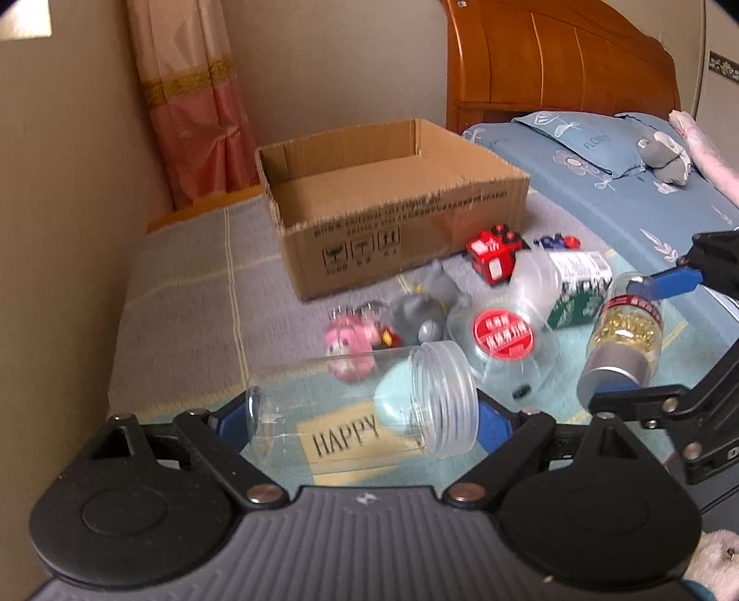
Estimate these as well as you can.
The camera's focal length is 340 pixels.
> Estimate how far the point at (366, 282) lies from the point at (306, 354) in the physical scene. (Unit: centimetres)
About 9.0 centimetres apart.
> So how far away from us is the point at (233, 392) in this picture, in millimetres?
About 243 millimetres from the camera.
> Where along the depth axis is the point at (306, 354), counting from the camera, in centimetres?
Approximately 26.6 centimetres.
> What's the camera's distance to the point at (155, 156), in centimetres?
The point at (155, 156) sits about 65.1 centimetres away.
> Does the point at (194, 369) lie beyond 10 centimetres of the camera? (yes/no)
yes
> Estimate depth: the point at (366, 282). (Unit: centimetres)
31.3 centimetres.
